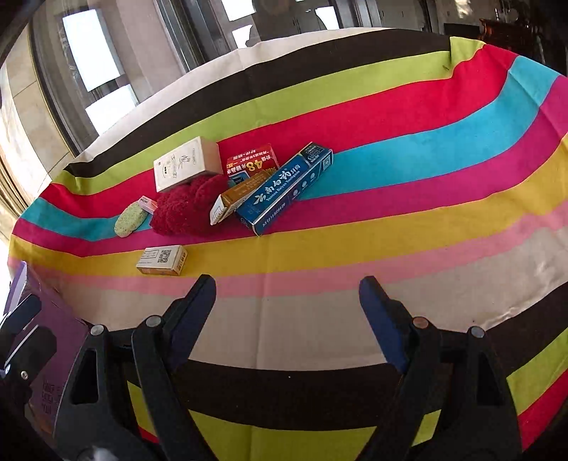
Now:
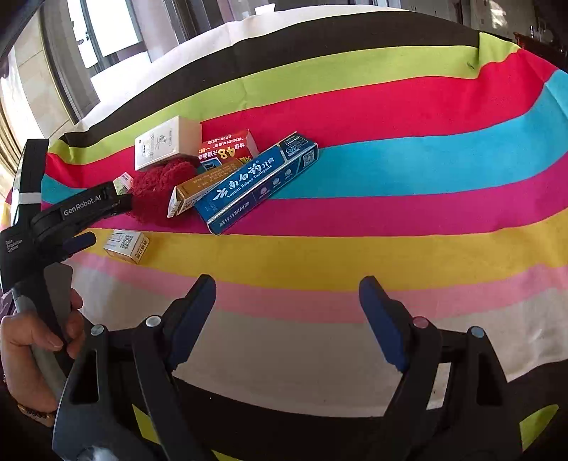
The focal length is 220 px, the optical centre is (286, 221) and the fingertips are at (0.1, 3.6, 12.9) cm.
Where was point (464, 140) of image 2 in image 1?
[450, 130]
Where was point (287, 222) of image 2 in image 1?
[320, 215]
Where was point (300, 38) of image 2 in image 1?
[305, 61]
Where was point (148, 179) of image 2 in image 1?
[177, 197]
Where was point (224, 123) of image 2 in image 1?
[241, 141]
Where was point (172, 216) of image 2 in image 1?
[215, 223]
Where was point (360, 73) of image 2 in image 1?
[359, 87]
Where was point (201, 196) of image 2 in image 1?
[241, 203]
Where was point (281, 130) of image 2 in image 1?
[296, 142]
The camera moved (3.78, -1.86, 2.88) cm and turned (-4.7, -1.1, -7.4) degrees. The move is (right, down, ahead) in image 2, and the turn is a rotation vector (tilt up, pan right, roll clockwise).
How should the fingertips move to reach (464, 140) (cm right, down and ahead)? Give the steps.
In image 1: (450, 130)
Lens distortion: too large to triangulate
Depth by eye ≈ 15.5 cm
Right of the camera ≈ 18.0 cm
Down from the camera ≈ -8.2 cm
Offset = (right, down, depth) - fingertips = (18.0, -8.2, 15.5) - (0.1, 3.6, 12.9) = (17.9, -11.8, 2.6) cm
Is that point where the fingertips would close? no
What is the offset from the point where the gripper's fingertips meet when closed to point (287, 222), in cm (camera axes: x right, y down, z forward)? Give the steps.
In image 1: (320, 215)
Lens distortion: small
Corrected for the turn = (320, 215) rotated by (4.7, 1.1, 7.4) degrees = (326, 202)
Disparity in x = 326 - 287 = 39 px
Pixels from centre = 326 - 286 = 40 px
Depth = (focal length · move right - pixels from centre · move ahead) / disparity = (220 · 3.78 - 40 · 2.88) / 39 = (831.6 - 115.2) / 39 = 716.4 / 39 = 18.4 cm
Right of the camera = (x - centre x) · depth / focal length = (287 - 286) · 18.4 / 220 = 0.1 cm
Down from the camera = (y - centre y) · depth / focal length = (222 - 221) · 18.4 / 220 = 0.1 cm
Offset = (right, down, depth) - fingertips = (0.1, 0.1, 18.4) - (0.1, 3.6, 12.9) = (0.0, -3.5, 5.5) cm
Is that point where the fingertips would close? no
